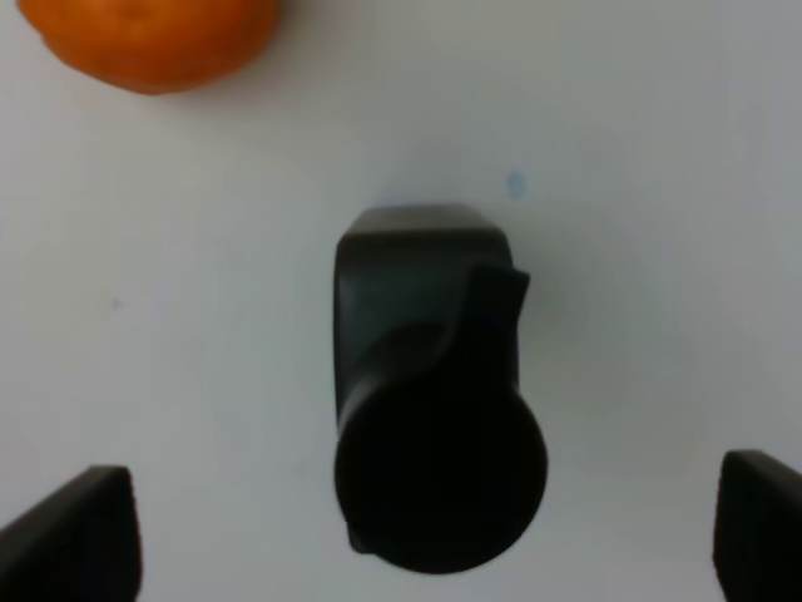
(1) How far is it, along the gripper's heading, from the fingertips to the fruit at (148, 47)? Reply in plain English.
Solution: Looking down the gripper's axis, the fingertips are behind the fruit at (148, 47) by 9.4 cm.
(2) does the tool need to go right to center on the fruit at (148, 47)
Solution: nope
